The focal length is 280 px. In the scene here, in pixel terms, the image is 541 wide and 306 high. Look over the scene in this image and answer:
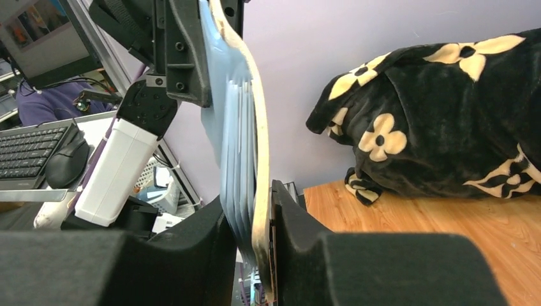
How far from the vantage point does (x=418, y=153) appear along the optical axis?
1.677ft

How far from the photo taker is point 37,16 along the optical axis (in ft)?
1.54

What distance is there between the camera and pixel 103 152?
0.34 meters

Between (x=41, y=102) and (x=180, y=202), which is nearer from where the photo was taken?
(x=180, y=202)

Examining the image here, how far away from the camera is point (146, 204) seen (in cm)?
45.8

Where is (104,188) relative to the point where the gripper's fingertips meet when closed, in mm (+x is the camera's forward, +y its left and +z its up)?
(211, 210, -29)

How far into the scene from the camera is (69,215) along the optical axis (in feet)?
1.22

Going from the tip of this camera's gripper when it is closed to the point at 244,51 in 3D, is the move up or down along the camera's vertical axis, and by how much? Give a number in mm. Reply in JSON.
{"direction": "up", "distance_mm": 59}

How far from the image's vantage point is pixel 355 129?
59.2 centimetres

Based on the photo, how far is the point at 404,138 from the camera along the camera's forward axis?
51.8 centimetres

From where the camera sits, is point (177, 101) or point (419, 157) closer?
point (177, 101)

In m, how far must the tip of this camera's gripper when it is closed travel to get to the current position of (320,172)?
0.67

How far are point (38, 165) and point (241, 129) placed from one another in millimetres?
567

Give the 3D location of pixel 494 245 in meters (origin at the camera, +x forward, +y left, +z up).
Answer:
(0.499, -0.416, -0.173)

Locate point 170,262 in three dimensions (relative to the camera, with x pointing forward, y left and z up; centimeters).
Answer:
(4.6, 1.7, -1.9)

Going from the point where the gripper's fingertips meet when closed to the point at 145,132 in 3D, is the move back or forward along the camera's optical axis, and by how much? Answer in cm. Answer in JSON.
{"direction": "forward", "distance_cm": 17.8}

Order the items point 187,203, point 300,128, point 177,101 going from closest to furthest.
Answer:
point 177,101 → point 300,128 → point 187,203

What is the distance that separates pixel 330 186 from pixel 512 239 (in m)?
0.38

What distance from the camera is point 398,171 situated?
0.56 m

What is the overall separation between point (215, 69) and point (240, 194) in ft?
0.19

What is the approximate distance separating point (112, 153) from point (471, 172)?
23.14 inches

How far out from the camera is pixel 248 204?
96mm

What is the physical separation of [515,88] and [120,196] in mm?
632

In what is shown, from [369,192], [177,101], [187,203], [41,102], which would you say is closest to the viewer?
[177,101]

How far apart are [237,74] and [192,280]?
0.255 ft

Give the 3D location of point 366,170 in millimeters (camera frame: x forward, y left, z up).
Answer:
(619, -223, -43)

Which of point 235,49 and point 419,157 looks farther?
point 419,157
